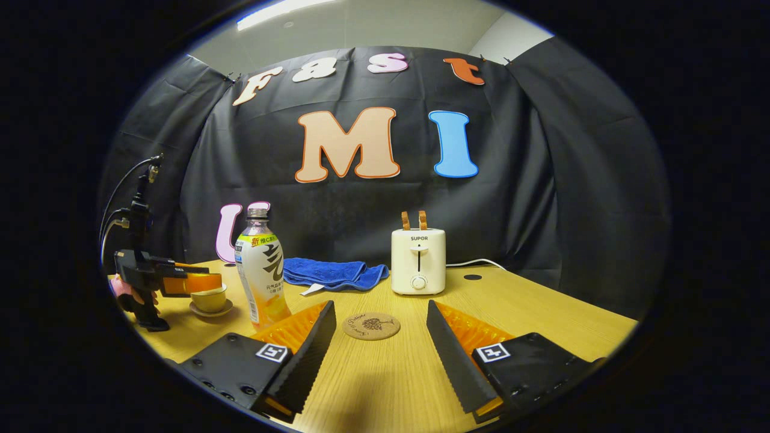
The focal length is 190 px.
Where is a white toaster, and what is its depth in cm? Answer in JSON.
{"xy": [418, 245], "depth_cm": 44.0}
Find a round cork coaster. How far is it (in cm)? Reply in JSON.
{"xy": [367, 325], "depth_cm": 30.3}
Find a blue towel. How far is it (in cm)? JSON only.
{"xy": [305, 272], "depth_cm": 58.8}
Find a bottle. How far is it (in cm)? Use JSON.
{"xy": [257, 245], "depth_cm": 20.0}
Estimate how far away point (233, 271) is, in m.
0.562
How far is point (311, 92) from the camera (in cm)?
69.6
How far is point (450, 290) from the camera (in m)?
0.479
